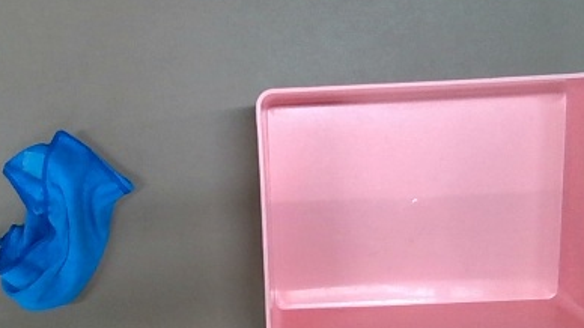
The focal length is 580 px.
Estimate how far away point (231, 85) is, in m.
0.591
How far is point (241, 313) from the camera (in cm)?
63.6
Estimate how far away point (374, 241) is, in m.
0.613
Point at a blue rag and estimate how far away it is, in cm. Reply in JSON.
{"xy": [48, 256], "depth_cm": 60.6}
